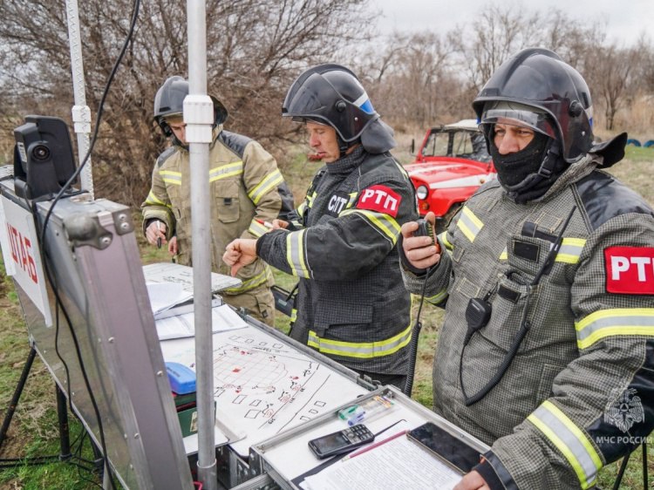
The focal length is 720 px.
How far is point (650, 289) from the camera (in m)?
1.177
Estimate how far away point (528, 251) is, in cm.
131.5
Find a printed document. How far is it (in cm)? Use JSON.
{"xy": [388, 469], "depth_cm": 123.2}
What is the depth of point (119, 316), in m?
0.999
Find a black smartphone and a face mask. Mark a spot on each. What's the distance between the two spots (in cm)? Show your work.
Black smartphone: at (446, 446), depth: about 127.3 cm
Face mask: at (519, 161), depth: about 138.5 cm
Offset in the image plane: about 54.4 cm
Depth offset = 138.5 - 127.3 = 11.2 cm
Straight-line distance = sqrt(offset in the image plane^2 + depth offset^2) = sqrt(54.4^2 + 11.2^2) = 55.5 cm
